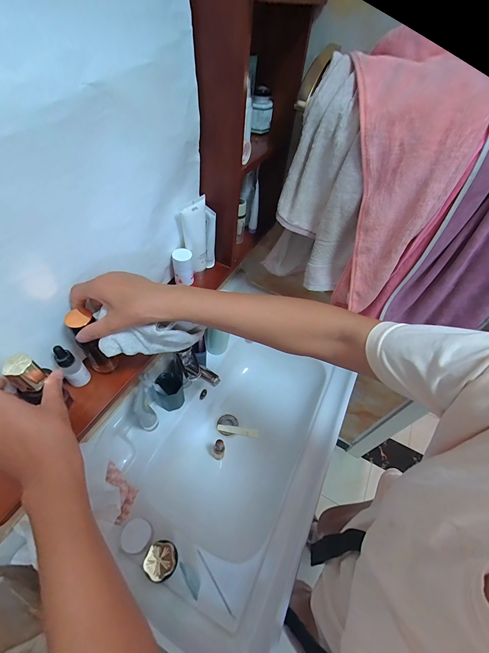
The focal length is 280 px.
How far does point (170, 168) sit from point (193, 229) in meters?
0.105

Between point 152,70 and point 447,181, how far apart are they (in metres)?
0.425

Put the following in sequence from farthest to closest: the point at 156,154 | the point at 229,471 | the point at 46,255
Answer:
the point at 229,471 > the point at 156,154 > the point at 46,255

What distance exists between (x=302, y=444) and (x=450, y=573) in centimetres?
61.7

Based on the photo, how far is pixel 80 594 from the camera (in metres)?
0.218

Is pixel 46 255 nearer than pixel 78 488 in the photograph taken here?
No

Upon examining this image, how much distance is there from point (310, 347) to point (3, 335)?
0.356 metres

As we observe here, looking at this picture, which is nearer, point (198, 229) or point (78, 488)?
point (78, 488)

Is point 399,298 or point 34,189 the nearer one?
point 34,189

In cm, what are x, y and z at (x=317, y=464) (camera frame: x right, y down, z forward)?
(20.4, 38.8, 77.7)

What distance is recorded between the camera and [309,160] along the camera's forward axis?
486 millimetres

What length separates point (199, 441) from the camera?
2.457 feet

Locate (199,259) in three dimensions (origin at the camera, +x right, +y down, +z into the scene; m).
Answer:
(-0.088, -0.131, 0.542)

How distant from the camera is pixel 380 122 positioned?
407mm

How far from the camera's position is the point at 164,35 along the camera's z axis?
323mm

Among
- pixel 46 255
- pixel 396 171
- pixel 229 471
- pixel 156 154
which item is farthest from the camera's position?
pixel 229 471

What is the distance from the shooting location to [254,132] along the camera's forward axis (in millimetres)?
566

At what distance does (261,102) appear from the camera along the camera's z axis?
53.6 cm

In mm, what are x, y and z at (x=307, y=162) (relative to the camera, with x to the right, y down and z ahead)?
(112, -290, 489)

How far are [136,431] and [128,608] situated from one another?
0.439 metres

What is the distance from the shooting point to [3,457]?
0.262m

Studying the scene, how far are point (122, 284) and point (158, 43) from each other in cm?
28.2

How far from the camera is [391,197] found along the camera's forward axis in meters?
0.453
